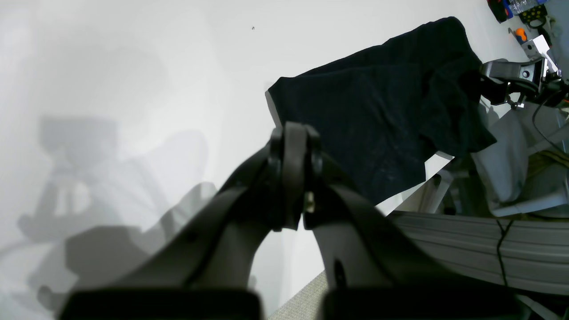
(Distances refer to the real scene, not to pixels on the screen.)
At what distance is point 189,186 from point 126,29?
16.4 centimetres

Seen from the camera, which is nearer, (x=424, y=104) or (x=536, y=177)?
(x=424, y=104)

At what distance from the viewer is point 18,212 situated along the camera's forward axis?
0.612 feet

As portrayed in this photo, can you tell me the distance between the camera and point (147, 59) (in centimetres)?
23.7

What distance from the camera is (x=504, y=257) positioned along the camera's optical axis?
299 millimetres

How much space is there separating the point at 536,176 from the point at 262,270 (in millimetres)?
1757

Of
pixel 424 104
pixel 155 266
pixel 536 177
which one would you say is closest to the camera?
pixel 155 266

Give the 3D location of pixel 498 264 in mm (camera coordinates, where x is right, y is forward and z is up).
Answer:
(269, 306, -132)

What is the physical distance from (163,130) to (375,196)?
11.44 inches

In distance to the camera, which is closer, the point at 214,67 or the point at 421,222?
the point at 214,67

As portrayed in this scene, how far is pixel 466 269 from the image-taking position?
34.3cm

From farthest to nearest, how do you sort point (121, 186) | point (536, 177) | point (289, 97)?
point (536, 177) > point (289, 97) > point (121, 186)

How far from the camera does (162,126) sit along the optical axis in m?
0.238

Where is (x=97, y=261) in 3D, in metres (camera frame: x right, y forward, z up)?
(-0.166, 0.206, -0.085)

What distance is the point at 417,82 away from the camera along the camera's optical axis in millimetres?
434

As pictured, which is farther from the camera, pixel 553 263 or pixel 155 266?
pixel 553 263

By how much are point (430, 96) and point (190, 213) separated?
1.472 ft

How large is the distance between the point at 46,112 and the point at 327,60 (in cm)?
31.3

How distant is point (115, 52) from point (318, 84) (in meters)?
0.229

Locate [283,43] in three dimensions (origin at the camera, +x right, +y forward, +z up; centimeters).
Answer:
(-0.8, 30.9, 15.3)

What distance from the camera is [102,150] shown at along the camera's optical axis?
0.707 ft

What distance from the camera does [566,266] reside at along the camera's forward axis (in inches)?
9.92

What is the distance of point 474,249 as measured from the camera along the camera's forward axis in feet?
1.072
